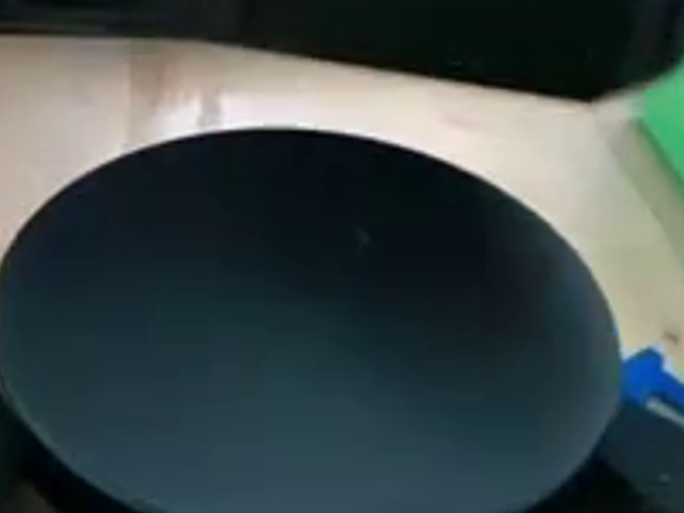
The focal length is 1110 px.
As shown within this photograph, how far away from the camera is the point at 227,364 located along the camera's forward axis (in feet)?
0.27

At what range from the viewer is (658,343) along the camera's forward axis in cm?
26.3

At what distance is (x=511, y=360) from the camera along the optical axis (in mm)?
84

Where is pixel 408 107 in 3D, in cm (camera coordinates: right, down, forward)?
(1.8, -4.5, 33.6)

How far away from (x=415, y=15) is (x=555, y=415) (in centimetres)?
3.1

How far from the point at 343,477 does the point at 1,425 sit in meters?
0.03

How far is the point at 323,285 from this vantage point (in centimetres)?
8.8

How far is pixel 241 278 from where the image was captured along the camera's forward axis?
0.09 meters

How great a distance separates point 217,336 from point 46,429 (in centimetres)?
1.5

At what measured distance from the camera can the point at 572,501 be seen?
81 millimetres

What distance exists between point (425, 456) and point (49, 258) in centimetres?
3.4

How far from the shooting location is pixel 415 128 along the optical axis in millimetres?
327

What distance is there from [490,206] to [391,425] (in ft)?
0.09

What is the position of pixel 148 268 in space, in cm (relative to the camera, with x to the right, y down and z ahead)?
(-1.6, 0.1, 8.8)

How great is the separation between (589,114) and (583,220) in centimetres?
6.0

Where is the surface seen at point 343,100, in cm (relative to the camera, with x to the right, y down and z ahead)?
(-0.1, -4.7, 33.6)

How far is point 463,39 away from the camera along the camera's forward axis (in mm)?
84

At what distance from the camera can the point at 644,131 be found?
0.34 m
